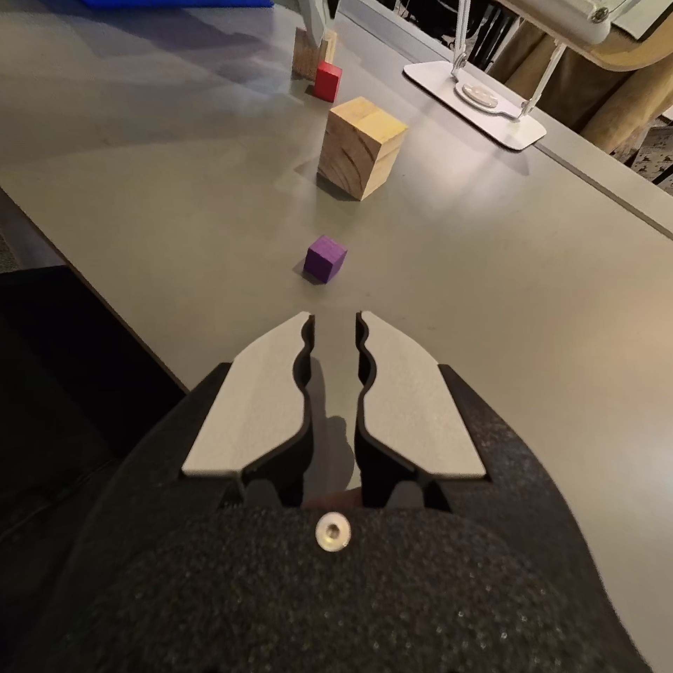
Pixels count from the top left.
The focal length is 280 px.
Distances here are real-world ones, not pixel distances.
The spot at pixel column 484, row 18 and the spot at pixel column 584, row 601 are 303.6 centimeters apart.
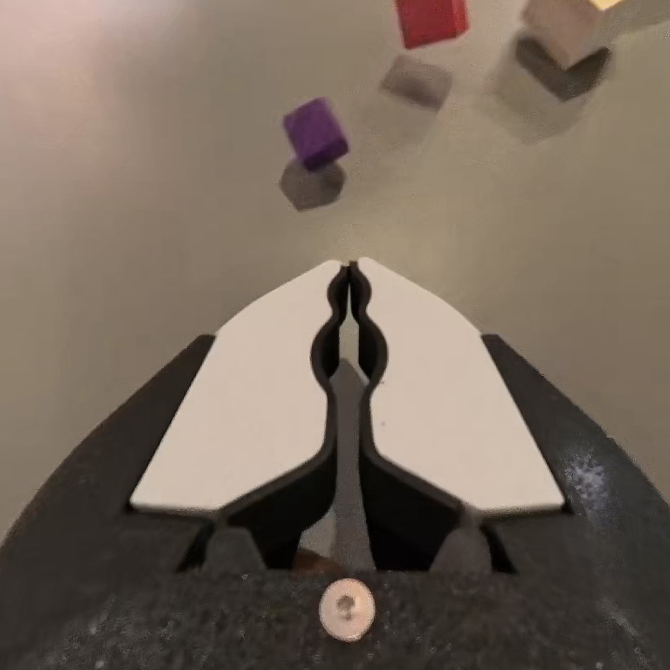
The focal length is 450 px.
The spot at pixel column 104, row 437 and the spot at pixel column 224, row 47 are 22.6 centimeters apart.
